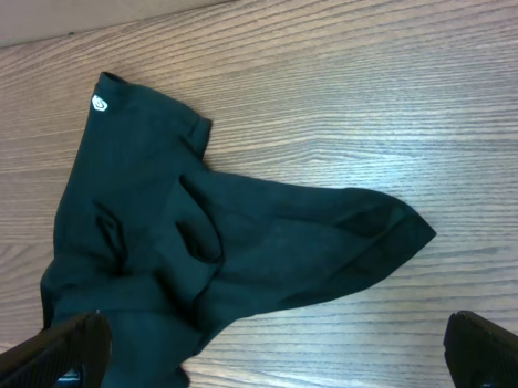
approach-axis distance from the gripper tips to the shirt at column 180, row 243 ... 22.0 centimeters
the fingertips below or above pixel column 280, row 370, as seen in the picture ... above
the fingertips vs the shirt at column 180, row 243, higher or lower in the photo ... lower
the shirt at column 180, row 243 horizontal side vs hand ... left
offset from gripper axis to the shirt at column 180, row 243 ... 9.3 centimeters left and 11.1 centimeters down
